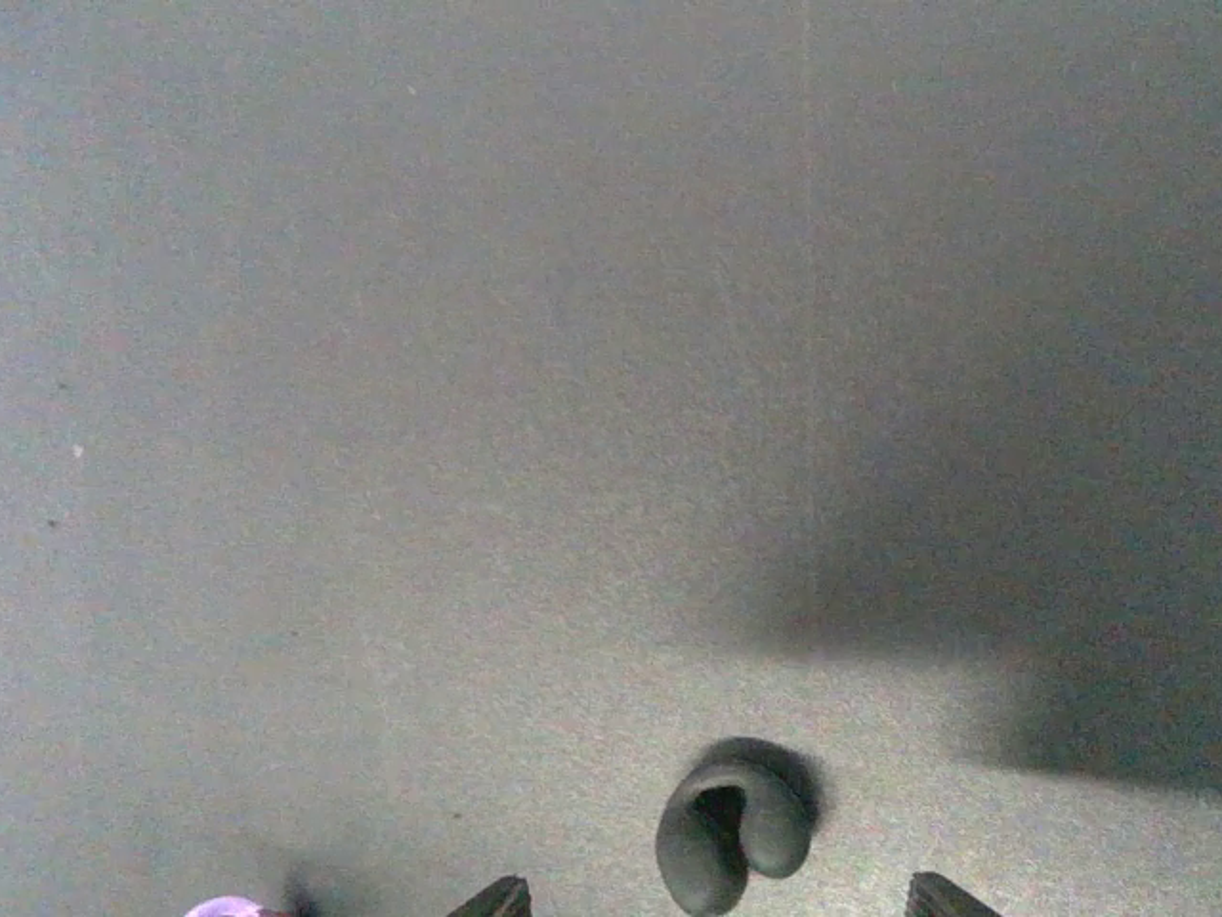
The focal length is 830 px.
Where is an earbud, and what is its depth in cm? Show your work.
Pixel: (737, 820)
Endpoints: (661, 869), (794, 791)
Apparent size = √((794 − 661)² + (869 − 791)²) = 154 px
True size ≈ 2.7 cm
Distance = focal length × true size ÷ apparent size = 830 × 2.7 ÷ 154 = 14.6 cm
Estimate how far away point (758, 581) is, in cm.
14.7
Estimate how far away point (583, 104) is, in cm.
16.8
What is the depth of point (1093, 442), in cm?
12.6
